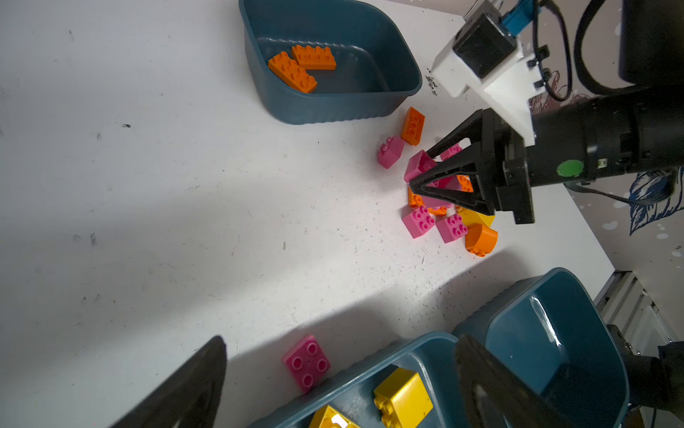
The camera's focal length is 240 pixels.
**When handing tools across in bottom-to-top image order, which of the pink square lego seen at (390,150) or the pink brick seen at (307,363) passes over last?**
the pink square lego

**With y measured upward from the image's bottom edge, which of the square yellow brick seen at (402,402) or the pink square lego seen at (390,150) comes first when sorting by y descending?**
the pink square lego

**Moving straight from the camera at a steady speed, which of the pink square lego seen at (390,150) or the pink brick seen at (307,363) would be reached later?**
the pink square lego

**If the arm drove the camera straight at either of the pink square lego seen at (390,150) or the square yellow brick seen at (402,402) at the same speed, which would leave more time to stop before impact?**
the pink square lego

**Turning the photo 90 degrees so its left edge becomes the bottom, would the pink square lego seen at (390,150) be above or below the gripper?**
above

